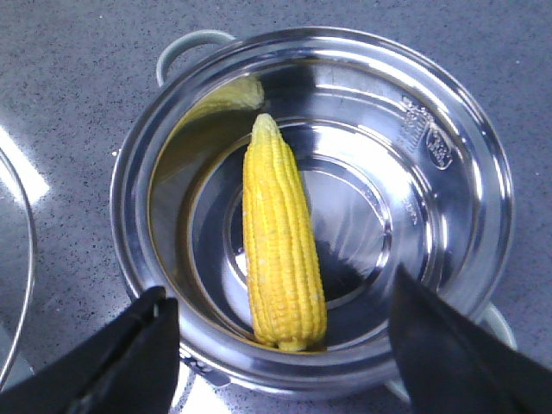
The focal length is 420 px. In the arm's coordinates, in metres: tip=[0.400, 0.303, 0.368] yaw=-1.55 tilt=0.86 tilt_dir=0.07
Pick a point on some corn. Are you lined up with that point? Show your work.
Corn: pixel (285, 282)
Where the gripper would land if lowered vertically: (296, 365)
Error right in the image ~ -0.006 m
Error up in the image ~ 0.053 m
Image right, in the arm's axes = (cos(yaw), sin(yaw)) = (cos(-1.55), sin(-1.55)) = (0.021, -1.000)
Image up, in the arm's axes = (-sin(yaw), cos(yaw)) = (1.000, 0.021)
Move = error right * image right + error up * image up = -0.006 * (0.021, -1.000) + 0.053 * (1.000, 0.021) = (0.053, 0.007) m
New position = tip + move = (0.400, 0.303) + (0.053, 0.007) = (0.453, 0.310) m
Length of the move = sqrt(0.053**2 + 0.007**2) = 0.053 m
Lined up (within 0.02 m)? 0.053 >= 0.02, so no
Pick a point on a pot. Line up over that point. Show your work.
Pot: pixel (401, 159)
Where the gripper would land if lowered vertically: (296, 365)
Error right in the image ~ 0.084 m
Error up in the image ~ 0.150 m
Image right, in the arm's axes = (cos(yaw), sin(yaw)) = (cos(-1.55), sin(-1.55)) = (0.021, -1.000)
Image up, in the arm's axes = (-sin(yaw), cos(yaw)) = (1.000, 0.021)
Move = error right * image right + error up * image up = 0.084 * (0.021, -1.000) + 0.150 * (1.000, 0.021) = (0.152, -0.081) m
New position = tip + move = (0.400, 0.303) + (0.152, -0.081) = (0.552, 0.222) m
Length of the move = sqrt(0.152**2 + (-0.081)**2) = 0.172 m
Lined up before the move (within 0.02 m)? 0.172 >= 0.02, so no
